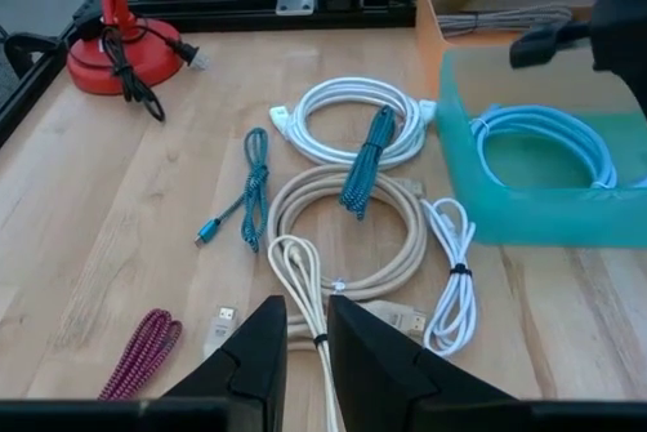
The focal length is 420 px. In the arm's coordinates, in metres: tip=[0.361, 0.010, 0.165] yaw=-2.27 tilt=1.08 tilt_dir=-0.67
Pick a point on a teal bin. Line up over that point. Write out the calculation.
Teal bin: pixel (552, 219)
Spot straight below the gripper: below the image
Gap right in the image ~ 0.183 m
Gap up in the image ~ 0.143 m
Image right, in the arm's axes = (cos(yaw), sin(yaw)) = (cos(-2.27), sin(-2.27)) = (-0.644, -0.765)
Image up, in the arm's axes = (-sin(yaw), cos(yaw)) = (0.765, -0.644)
Move = gap right * image right + gap up * image up = 0.183 * (-0.644, -0.765) + 0.143 * (0.765, -0.644) = (-0.008, -0.232) m
New position = tip + move = (0.361, 0.010) + (-0.008, -0.232) = (0.353, -0.222) m
Distance to move = sqrt((-0.008)**2 + (-0.232)**2) = 0.232 m
Lined up before moving (within 0.02 m)? 0.232 >= 0.02, so no
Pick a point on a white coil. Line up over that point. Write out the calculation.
White coil: pixel (346, 108)
Spot straight below the gripper: below the image
Gap right in the image ~ 0.066 m
Gap up in the image ~ 0.338 m
Image right, in the arm's axes = (cos(yaw), sin(yaw)) = (cos(-2.27), sin(-2.27)) = (-0.644, -0.765)
Image up, in the arm's axes = (-sin(yaw), cos(yaw)) = (0.765, -0.644)
Move = gap right * image right + gap up * image up = 0.066 * (-0.644, -0.765) + 0.338 * (0.765, -0.644) = (0.216, -0.268) m
New position = tip + move = (0.361, 0.010) + (0.216, -0.268) = (0.577, -0.258) m
Distance to move = sqrt(0.216**2 + (-0.268)**2) = 0.344 m
Lined up before moving (within 0.02 m)? 0.344 >= 0.02, so no
